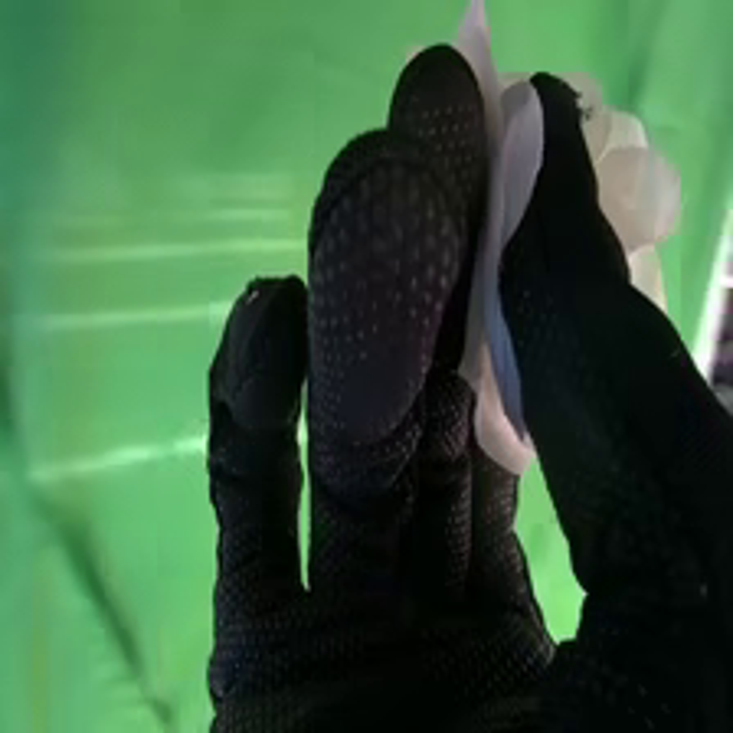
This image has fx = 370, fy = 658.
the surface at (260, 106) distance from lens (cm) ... 30.5
